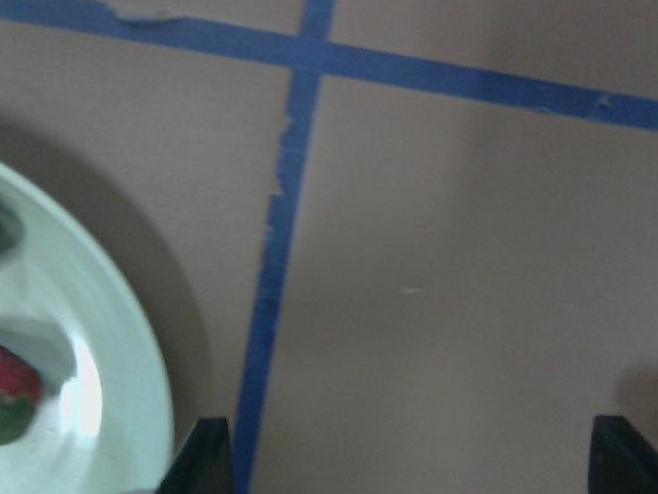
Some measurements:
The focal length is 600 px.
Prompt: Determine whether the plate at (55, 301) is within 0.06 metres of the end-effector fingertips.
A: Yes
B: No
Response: B

